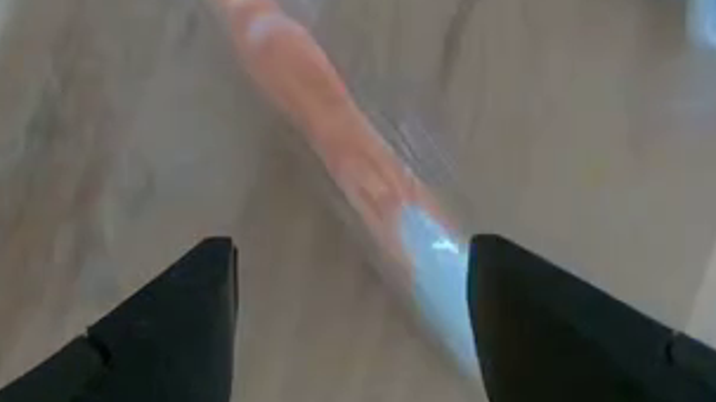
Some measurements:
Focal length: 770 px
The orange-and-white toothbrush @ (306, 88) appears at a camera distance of 5.2 inches.
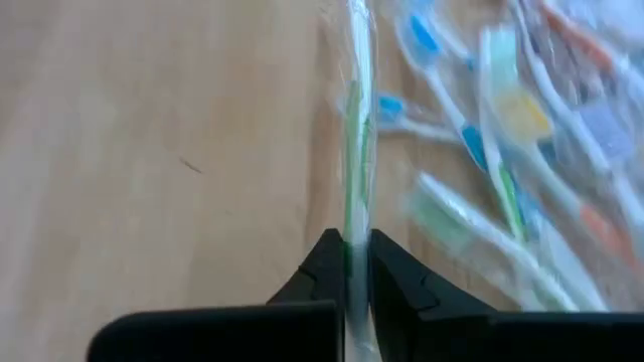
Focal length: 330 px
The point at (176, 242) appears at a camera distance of 5.4 inches.
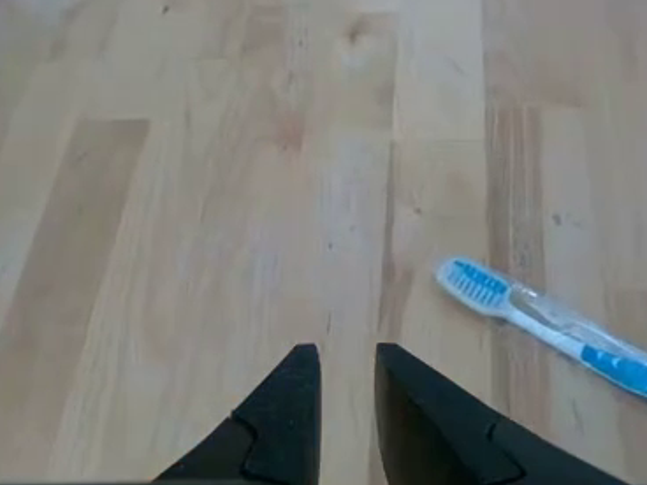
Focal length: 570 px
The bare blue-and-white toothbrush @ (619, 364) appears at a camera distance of 9.1 inches.
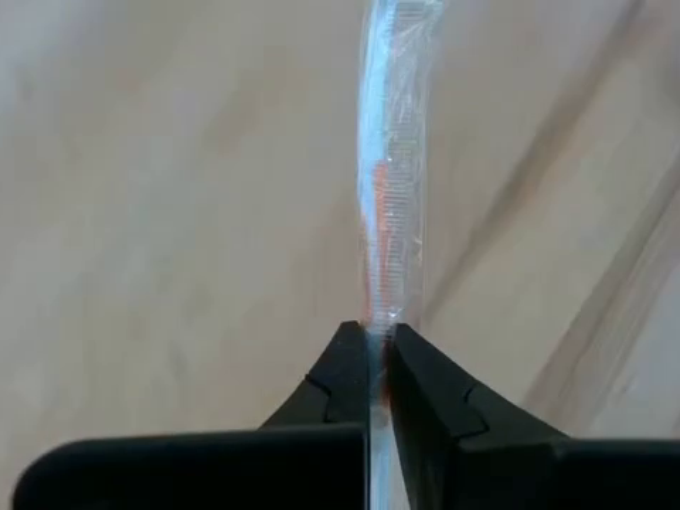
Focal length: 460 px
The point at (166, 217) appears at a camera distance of 7.0 inches.
